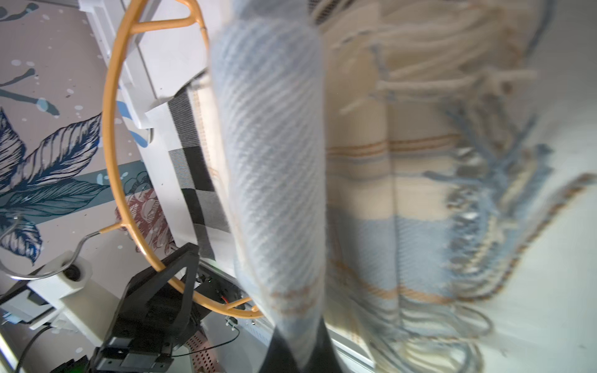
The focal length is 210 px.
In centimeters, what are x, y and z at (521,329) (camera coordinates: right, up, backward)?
(14.7, -9.0, -13.9)

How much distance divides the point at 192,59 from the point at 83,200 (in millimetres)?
546

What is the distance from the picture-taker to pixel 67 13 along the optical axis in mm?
531

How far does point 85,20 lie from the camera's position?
555mm

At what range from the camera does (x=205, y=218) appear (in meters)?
0.411

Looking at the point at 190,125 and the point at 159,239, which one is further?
the point at 159,239

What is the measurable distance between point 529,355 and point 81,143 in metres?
0.866

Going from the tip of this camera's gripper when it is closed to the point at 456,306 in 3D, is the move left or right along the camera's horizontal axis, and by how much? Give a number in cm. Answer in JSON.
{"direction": "right", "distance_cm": 11.0}

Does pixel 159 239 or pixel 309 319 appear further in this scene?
pixel 159 239

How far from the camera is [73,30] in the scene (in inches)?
21.25

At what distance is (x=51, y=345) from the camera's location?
1.707 ft

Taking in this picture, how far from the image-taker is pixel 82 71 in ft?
1.811

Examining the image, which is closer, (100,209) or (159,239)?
(100,209)

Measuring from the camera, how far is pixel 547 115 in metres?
0.093

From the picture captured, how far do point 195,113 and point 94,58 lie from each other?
1.735 feet

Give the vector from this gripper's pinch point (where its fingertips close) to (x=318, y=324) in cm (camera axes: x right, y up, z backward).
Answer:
(0.6, 0.4, 2.1)

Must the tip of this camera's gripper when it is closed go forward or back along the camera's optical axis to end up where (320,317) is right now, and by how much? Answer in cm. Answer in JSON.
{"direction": "back", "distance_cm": 1.7}

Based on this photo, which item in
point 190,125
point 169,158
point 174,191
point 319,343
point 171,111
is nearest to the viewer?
point 319,343

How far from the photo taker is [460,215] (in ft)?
0.403

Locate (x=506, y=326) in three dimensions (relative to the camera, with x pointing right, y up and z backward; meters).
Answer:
(0.141, -0.091, -0.143)

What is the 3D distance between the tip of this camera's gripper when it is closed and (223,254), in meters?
0.362

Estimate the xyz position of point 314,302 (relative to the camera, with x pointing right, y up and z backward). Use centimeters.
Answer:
(0.6, -4.2, -8.1)

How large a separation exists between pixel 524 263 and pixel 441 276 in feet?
0.145

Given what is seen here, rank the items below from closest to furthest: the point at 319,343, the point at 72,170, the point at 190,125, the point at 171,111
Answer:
the point at 319,343, the point at 190,125, the point at 171,111, the point at 72,170

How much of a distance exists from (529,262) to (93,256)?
84.5 centimetres

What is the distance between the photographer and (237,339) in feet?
1.801

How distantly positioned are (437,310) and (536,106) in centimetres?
12.8
